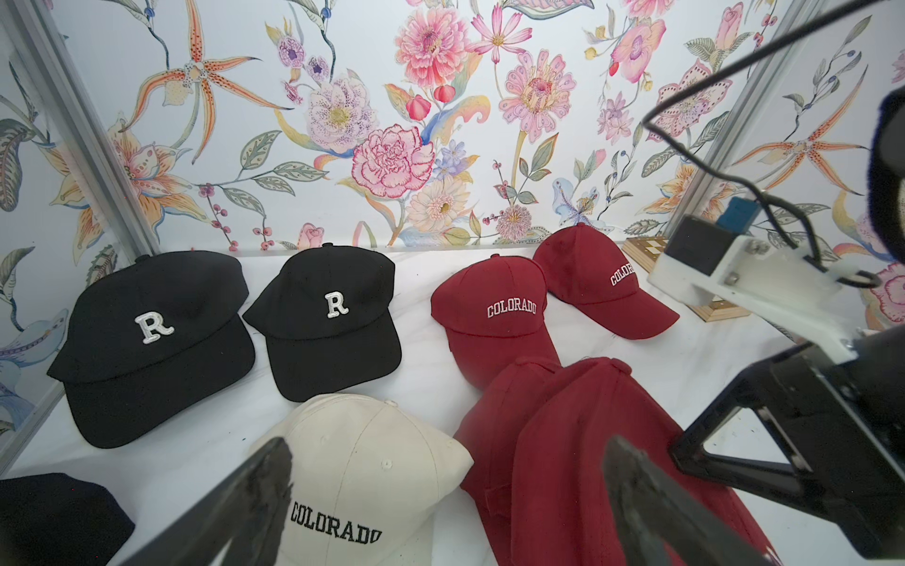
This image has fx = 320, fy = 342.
Input: Calling sorted(objects, key=lambda o: o.y) on pixel coordinates with y pointing down, which is first, the black cap located at 318,313 or the dark red cap located at 563,525?
Output: The black cap
Input: Wedging a spacer between the black cap located at 318,313 and the dark red cap located at 563,525, should it be placed just right or left of the black cap located at 318,313 in the image?
Output: Right
Input: Suppose we store range-from-camera for the dark red cap located at 563,525 and the black cap located at 318,313. Which gets the minimum of the two ranges, the dark red cap located at 563,525 or the black cap located at 318,313?
Output: The dark red cap
Input: For the black cap located at 318,313 to stay on its side of the gripper but get farther away, must it move left or right in the camera's view?
Output: Left
